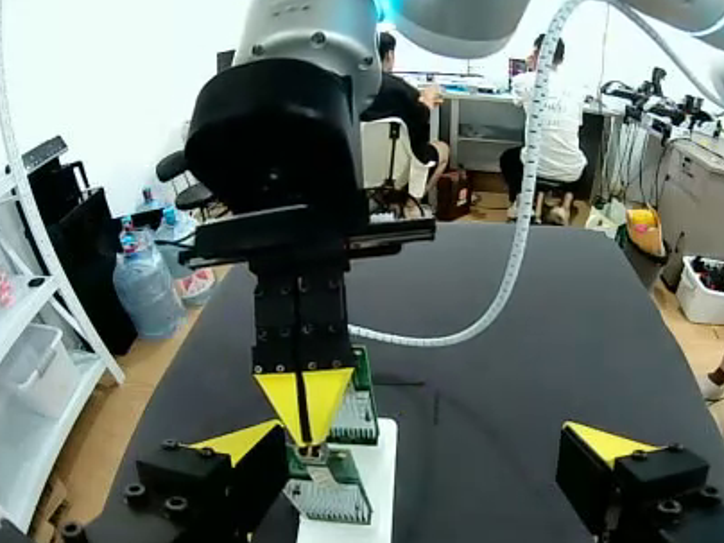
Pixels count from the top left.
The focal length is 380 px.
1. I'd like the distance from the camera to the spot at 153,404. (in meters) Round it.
The depth is 0.39 meters.
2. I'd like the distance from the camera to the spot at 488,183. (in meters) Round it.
The depth is 2.56 meters.
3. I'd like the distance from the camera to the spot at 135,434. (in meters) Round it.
The depth is 0.36 meters.
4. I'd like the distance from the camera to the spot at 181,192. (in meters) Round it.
The depth is 2.10 meters.
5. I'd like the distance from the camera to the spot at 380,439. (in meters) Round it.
The depth is 0.34 meters.
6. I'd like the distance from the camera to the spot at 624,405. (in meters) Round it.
The depth is 0.32 meters.
